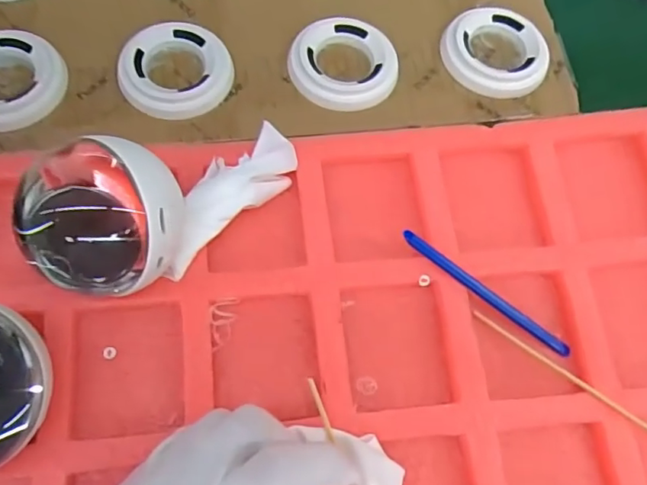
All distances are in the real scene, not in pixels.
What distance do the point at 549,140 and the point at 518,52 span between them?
90 mm

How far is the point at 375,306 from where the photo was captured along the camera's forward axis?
0.987 feet

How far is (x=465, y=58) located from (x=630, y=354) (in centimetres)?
20.6

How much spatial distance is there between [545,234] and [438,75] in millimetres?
134

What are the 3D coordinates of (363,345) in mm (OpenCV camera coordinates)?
(21, 55, 294)

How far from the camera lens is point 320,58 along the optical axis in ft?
1.198

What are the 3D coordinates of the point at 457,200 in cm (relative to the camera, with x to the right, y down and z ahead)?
(7.6, -2.4, 32.0)

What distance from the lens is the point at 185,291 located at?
11.20 inches

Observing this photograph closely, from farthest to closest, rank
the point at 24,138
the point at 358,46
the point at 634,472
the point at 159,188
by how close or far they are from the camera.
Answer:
1. the point at 358,46
2. the point at 24,138
3. the point at 634,472
4. the point at 159,188

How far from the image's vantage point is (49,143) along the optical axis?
1.034 feet

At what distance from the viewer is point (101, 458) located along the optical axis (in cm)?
25.8

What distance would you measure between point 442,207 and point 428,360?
8.6 cm

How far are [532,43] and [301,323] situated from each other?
0.839 ft

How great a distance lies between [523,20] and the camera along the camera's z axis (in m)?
0.391

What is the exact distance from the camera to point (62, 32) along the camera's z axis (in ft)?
1.147

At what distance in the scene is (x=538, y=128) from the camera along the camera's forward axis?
0.336 metres

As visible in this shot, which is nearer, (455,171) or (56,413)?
(56,413)

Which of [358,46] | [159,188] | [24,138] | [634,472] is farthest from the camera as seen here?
[358,46]

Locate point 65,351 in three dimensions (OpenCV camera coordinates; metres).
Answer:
(-0.131, 0.055, 0.267)

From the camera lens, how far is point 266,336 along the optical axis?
0.288 metres

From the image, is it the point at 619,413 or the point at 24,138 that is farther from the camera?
the point at 24,138

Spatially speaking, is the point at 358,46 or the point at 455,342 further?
the point at 358,46
